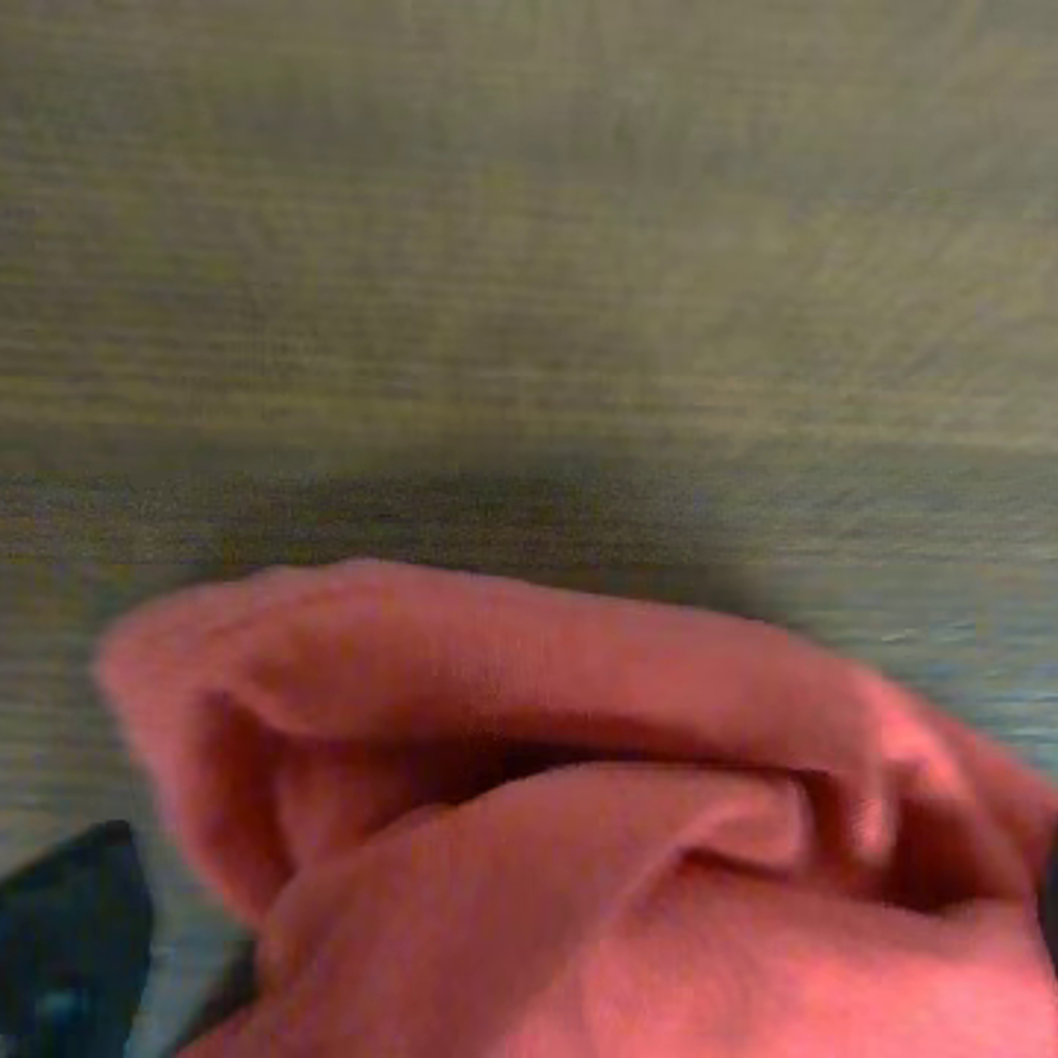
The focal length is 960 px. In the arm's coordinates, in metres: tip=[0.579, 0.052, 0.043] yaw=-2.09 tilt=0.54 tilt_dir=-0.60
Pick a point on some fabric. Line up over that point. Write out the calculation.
Fabric: at (583, 824)
Going straight down, the gripper lands at: (587, 825)
Gap right in the picture ≈ 0.000 m
Gap up in the picture ≈ 0.000 m
Picture right, in the arm's axes = (cos(yaw), sin(yaw)) = (cos(-2.09), sin(-2.09)) = (-0.496, -0.868)
Picture up, in the arm's axes = (-sin(yaw), cos(yaw)) = (0.868, -0.496)
Move = gap right × picture right + gap up × picture up = 0.000 × (-0.496, -0.868) + 0.000 × (0.868, -0.496) = (0.000, 0.000) m
Target = tip + move = (0.579, 0.052) + (0.000, 0.000) = (0.579, 0.052) m
Distance to move = √(0.000² + 0.000²) = 0.000 m
Lined up before the move (within 0.02 m)? 0.000 < 0.02, so yes
